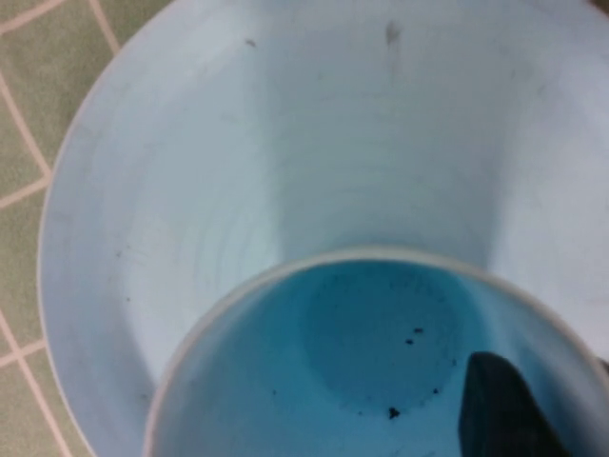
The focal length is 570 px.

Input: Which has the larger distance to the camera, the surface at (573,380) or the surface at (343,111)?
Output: That's the surface at (343,111).
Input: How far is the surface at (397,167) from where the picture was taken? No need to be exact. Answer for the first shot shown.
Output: Maybe 165 mm.
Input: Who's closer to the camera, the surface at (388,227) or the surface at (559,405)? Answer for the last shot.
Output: Going with the surface at (559,405).
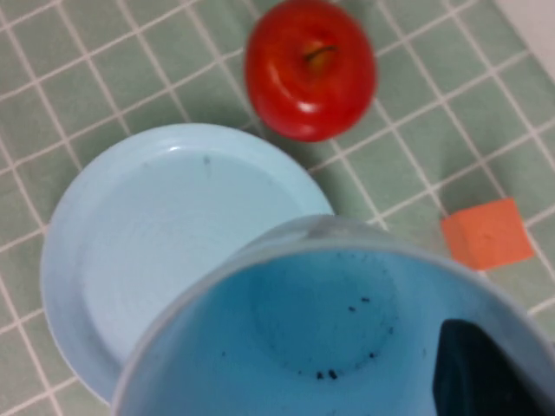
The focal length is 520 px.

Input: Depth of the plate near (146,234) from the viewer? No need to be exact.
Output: 347 mm from the camera.
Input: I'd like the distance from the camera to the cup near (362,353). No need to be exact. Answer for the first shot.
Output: Roughly 175 mm from the viewpoint.
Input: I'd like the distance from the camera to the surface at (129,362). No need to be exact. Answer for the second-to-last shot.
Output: It's about 172 mm away.
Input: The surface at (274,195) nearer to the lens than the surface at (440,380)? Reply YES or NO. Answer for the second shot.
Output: NO
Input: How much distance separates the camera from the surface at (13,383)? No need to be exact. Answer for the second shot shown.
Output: 338 mm from the camera.
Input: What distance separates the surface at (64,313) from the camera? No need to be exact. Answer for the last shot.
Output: 332 mm or so.
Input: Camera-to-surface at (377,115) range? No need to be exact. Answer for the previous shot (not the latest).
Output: The surface at (377,115) sits about 162 mm away.
